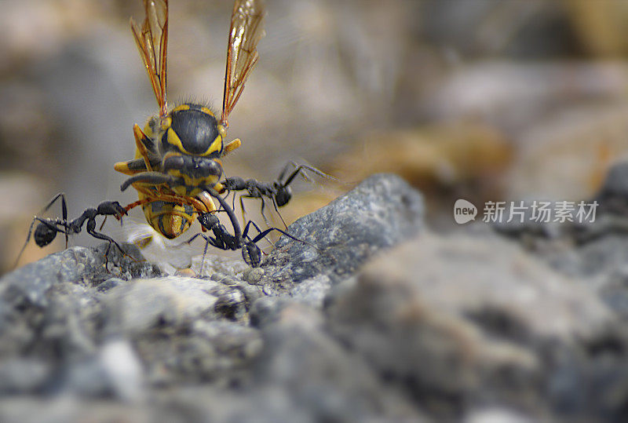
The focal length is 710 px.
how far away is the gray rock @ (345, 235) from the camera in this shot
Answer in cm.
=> 4 cm.
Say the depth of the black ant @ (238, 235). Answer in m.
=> 0.05 m.
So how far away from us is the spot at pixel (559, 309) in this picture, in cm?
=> 3 cm.
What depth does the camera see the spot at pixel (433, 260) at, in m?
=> 0.03 m.
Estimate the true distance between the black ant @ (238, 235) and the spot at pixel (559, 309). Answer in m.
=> 0.02 m.
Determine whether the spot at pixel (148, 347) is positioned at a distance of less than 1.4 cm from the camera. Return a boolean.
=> False
